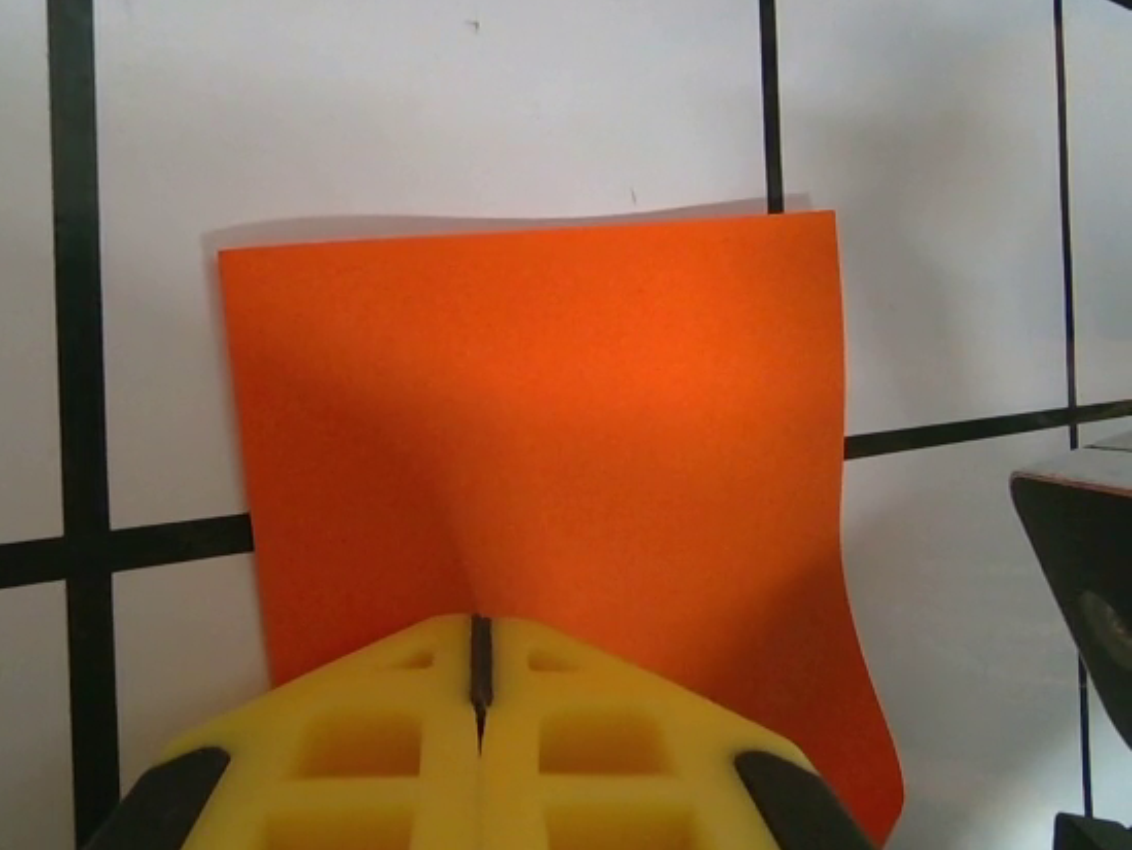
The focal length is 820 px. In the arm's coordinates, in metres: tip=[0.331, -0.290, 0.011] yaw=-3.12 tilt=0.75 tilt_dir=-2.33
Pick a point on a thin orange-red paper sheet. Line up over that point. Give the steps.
Thin orange-red paper sheet: pixel (571, 429)
Spot straight below the gripper: (467, 652)
Error right in the picture ≈ 0.015 m
Error up in the picture ≈ 0.027 m
Picture right, in the arm's axes = (cos(yaw), sin(yaw)) = (cos(-3.12), sin(-3.12)) = (-1.000, -0.022)
Picture up, in the arm's axes = (-sin(yaw), cos(yaw)) = (0.022, -1.000)
Move = error right × picture right + error up × picture up = 0.015 × (-1.000, -0.022) + 0.027 × (0.022, -1.000) = (-0.014, -0.027) m
New position = tip + move = (0.331, -0.290) + (-0.014, -0.027) = (0.317, -0.317) m
Distance to move = √((-0.014)² + (-0.027)²) = 0.030 m
Lined up already (within 0.02 m)? 0.030 ≥ 0.02, so no
